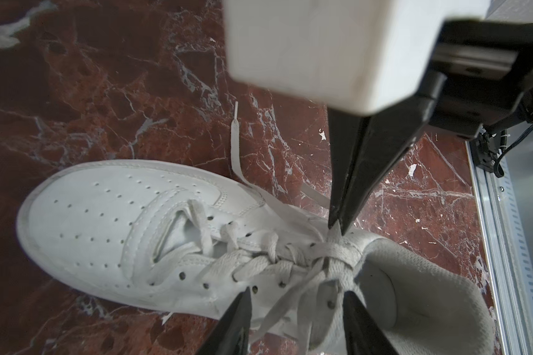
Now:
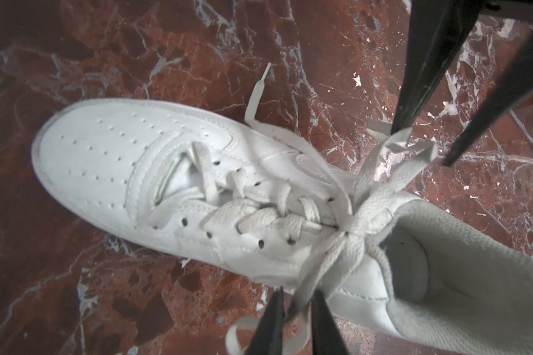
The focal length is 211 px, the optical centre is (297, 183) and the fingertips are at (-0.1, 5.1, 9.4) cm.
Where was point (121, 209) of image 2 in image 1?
[115, 268]
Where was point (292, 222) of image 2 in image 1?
[283, 267]
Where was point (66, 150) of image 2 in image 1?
[59, 214]
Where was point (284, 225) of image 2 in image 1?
[275, 270]
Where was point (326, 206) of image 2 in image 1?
[309, 250]
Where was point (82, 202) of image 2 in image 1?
[71, 264]
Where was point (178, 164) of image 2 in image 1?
[174, 222]
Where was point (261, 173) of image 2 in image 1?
[250, 224]
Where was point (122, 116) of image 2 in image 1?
[118, 178]
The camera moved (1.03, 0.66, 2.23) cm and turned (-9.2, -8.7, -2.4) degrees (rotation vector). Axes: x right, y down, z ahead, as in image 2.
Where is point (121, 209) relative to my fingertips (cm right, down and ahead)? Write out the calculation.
Match in image 1: (115, 268)
Lens distortion: small
Without the rotation = (115, 268) rotated by (9.2, 8.7, 2.4) degrees = (169, 218)
Disparity in x = 169 − 121 = 48 px
Pixels from centre = 169 − 297 = -128 px
Depth = (focal length × move right − pixels from centre × move ahead) / disparity = (211 × 1.03 − (-128) × 2.23) / 48 = (217.33 − (-285.44)) / 48 = 502.77 / 48 = 10.5 cm
Right of the camera = (x − centre x) × depth / focal length = (121 − 297) × 10.5 / 211 = -8.8 cm
Down from the camera = (y − centre y) × depth / focal length = (209 − 183) × 10.5 / 211 = 1.3 cm
From the fingertips = (right, down, depth) − fingertips = (-8.8, 1.3, 10.5) − (-0.1, 5.1, 9.4) = (-8.7, -3.8, 1.1) cm
Would closing now pinch that exact spot? no
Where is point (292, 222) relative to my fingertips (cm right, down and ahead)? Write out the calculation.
Match in image 1: (283, 267)
Lens distortion: small
Without the rotation = (283, 267) rotated by (9.2, 8.7, 2.4) degrees = (312, 230)
Disparity in x = 312 − 292 = 20 px
Pixels from centre = 312 − 297 = 15 px
Depth = (focal length × move right − pixels from centre × move ahead) / disparity = (211 × 1.03 − 15 × 2.23) / 20 = (217.33 − 33.45) / 20 = 183.88 / 20 = 9.2 cm
Right of the camera = (x − centre x) × depth / focal length = (292 − 297) × 9.2 / 211 = -0.2 cm
Down from the camera = (y − centre y) × depth / focal length = (222 − 183) × 9.2 / 211 = 1.7 cm
From the fingertips = (right, down, depth) − fingertips = (-0.2, 1.7, 9.2) − (-0.1, 5.1, 9.4) = (-0.1, -3.4, -0.2) cm
Would closing now pinch that exact spot? no
